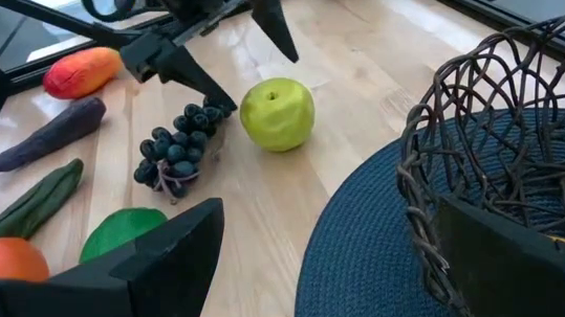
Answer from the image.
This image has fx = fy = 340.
Operator: In the gripper's own frame, what is the left/right and up/down move toward the pepper near column 27, row 213?
Robot: 0.285 metres left, 0.124 metres down
Operator: For alignment with the lime near column 130, row 222, how should the TCP move sideways and vertically in the tool frame?
Robot: 0.138 metres left, 0.085 metres down
Operator: Which way is the basket near column 505, row 141 from the fingertips, left or right, and how far?
Robot: 0.160 metres right
Operator: Determine if the end effector, advanced 0.078 metres along its pointing direction, would still be short of the basket near column 505, row 141. Yes or no?
Robot: yes
